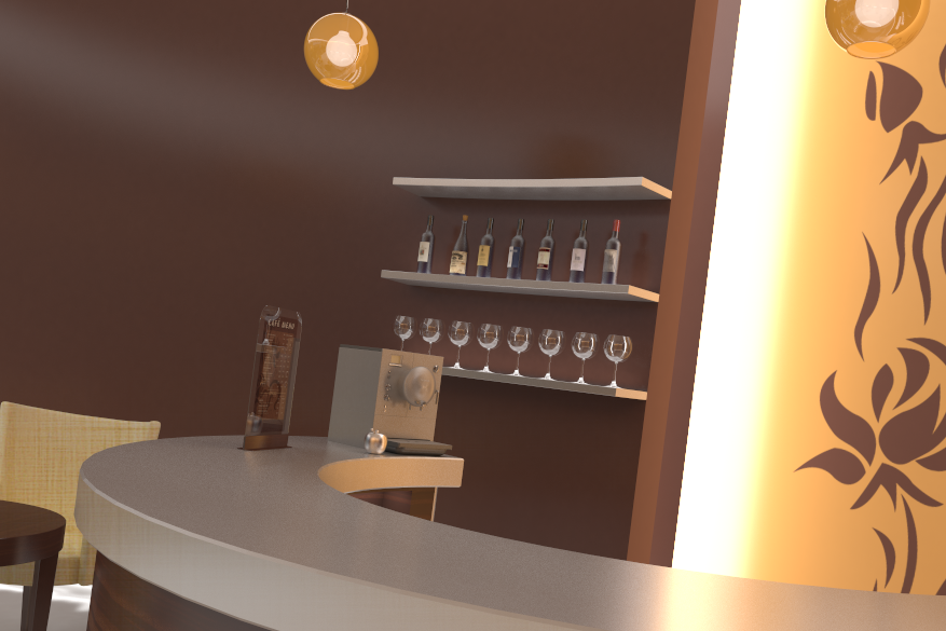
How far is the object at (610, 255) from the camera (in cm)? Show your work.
Opposite edges: (615, 219), (609, 284)
Actual size ≈ 27.9 cm
Size in pixels = √((615 - 609)² + (284 - 219)²) = 65 px
Focal length ≈ 960 px
Distance from the camera = focal length × actual size / size in pixels = 960 × 27.9 / 65 = 412.1 cm
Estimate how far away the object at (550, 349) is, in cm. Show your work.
Opposite edges: (555, 329), (544, 378)
Actual size ≈ 22.3 cm
Size in pixels = √((555 - 544)² + (378 - 329)²) = 50 px
Distance from the camera = focal length × actual size / size in pixels = 960 × 22.3 / 50 = 428.2 cm
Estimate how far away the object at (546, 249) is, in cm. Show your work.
Opposite edges: (551, 218), (542, 281)
Actual size ≈ 28.2 cm
Size in pixels = √((551 - 542)² + (281 - 218)²) = 64 px
Distance from the camera = focal length × actual size / size in pixels = 960 × 28.2 / 64 = 423.0 cm
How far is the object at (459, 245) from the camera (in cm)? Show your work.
Opposite edges: (463, 215), (458, 275)
Actual size ≈ 28.5 cm
Size in pixels = √((463 - 458)² + (275 - 215)²) = 60 px
Distance from the camera = focal length × actual size / size in pixels = 960 × 28.5 / 60 = 456.0 cm
